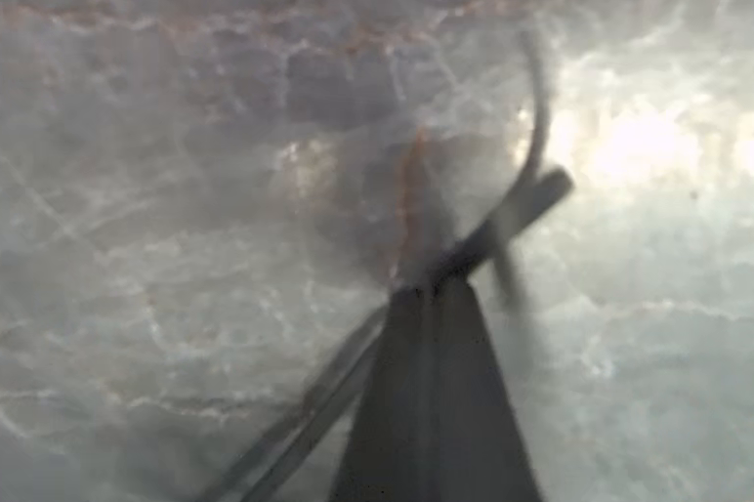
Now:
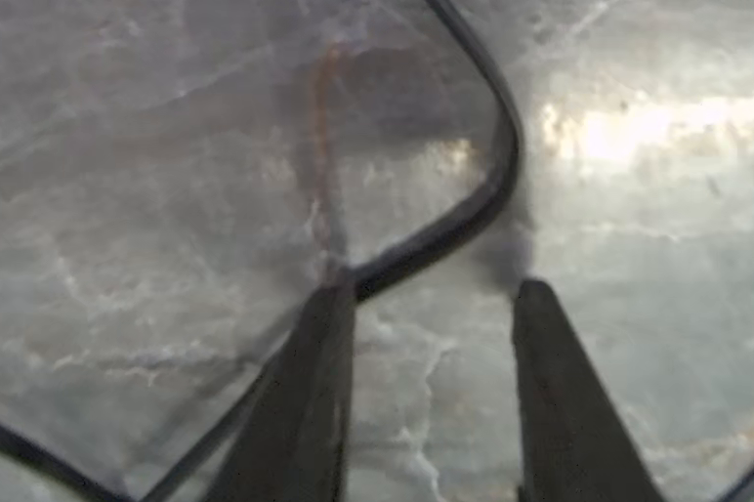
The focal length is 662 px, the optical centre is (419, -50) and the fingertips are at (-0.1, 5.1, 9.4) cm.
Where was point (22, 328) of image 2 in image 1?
[105, 369]
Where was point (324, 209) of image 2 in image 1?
[401, 276]
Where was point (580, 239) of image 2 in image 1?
[641, 314]
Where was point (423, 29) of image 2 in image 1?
[510, 119]
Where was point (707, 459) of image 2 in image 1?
out of view
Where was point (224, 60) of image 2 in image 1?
[320, 137]
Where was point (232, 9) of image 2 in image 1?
[333, 93]
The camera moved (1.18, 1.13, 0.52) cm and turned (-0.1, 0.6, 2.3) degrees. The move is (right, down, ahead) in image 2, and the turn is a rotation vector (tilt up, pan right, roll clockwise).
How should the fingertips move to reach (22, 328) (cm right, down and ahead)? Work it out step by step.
In image 1: (105, 369)
Lens distortion: small
Without the rotation = (105, 369) rotated by (0.1, -0.6, -2.3) degrees = (114, 382)
Parallax in x = 114 - 22 = 92 px
Pixels from centre = 114 - 419 = -305 px
Depth = (focal length * move right - pixels from centre * move ahead) / parallax = (662 * 1.18 - (-305) * 0.52) / 92 = (781.16 - (-158.6)) / 92 = 939.76 / 92 = 10.2 cm
Right of the camera ≈ -6.1 cm
Down from the camera ≈ 5.5 cm
From the fingertips = (right, down, depth) - fingertips = (-6.1, 5.5, 10.2) - (-0.1, 5.1, 9.4) = (-6.0, 0.4, 0.8) cm
Between the fingers? no
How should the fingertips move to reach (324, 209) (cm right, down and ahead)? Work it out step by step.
In image 1: (401, 276)
Lens distortion: small
Without the rotation = (401, 276) rotated by (0.1, -0.6, -2.3) degrees = (407, 275)
Parallax in x = 407 - 324 = 83 px
Pixels from centre = 407 - 419 = -12 px
Depth = (focal length * move right - pixels from centre * move ahead) / parallax = (662 * 1.18 - (-12) * 0.52) / 83 = (781.16 - (-6.24)) / 83 = 787.4 / 83 = 9.5 cm
Right of the camera ≈ -1.4 cm
Down from the camera ≈ 3.5 cm
From the fingertips = (right, down, depth) - fingertips = (-1.4, 3.5, 9.5) - (-0.1, 5.1, 9.4) = (-1.3, -1.6, 0.1) cm
Between the fingers? maybe
